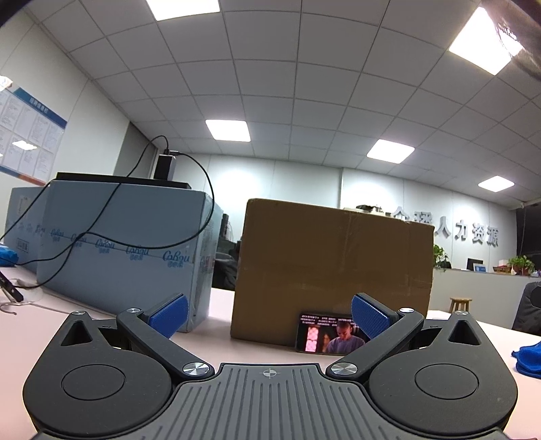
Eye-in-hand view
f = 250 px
how far away is the point at [358, 39] from the camera in this shot
=> 4.6 feet.
Please identify which of the point at [418, 60] and the point at [152, 246] is nearest the camera.
=> The point at [152, 246].
Find the distance between the point at [386, 251] and the camera.
=> 1.4 feet.
